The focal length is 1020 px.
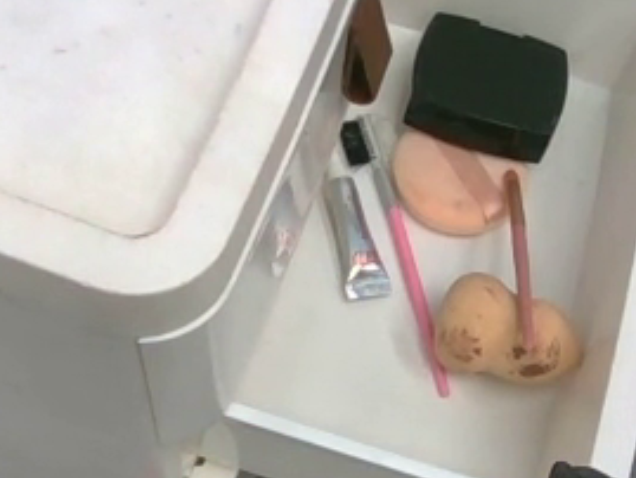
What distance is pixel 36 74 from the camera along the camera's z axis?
277 millimetres

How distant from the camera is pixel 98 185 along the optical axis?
261 millimetres

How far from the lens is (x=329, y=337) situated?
1.351 feet

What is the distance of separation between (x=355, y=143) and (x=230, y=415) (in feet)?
0.548

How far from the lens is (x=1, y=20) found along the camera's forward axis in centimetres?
28.5

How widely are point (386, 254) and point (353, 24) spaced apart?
130 mm

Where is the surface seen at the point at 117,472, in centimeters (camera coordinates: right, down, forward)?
(-7.1, 8.2, 35.1)

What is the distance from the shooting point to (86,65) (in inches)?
11.00

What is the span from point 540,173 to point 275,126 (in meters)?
0.228

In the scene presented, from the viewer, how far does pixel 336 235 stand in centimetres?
43.2

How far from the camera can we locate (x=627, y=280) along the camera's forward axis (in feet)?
1.194

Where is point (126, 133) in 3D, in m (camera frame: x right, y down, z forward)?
(-0.050, -0.027, 0.269)

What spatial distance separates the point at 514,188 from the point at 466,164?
23 mm

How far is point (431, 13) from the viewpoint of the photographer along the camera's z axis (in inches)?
18.98

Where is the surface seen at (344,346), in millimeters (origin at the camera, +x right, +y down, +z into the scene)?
(10, 44, 411)

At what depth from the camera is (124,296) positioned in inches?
9.12
